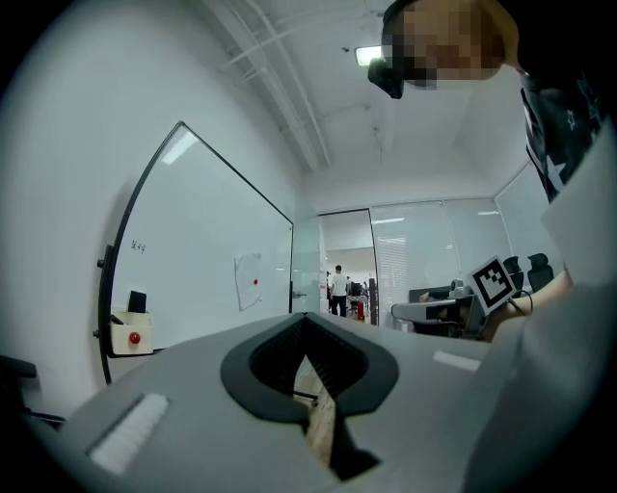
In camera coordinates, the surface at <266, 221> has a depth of 1.0 m.
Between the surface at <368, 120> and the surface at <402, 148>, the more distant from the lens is the surface at <402, 148>.
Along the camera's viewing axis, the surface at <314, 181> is 2.8 m out.
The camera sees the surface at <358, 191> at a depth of 2.4 m.
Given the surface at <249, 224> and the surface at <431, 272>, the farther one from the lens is the surface at <431, 272>.
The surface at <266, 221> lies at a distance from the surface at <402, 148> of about 3.2 m.
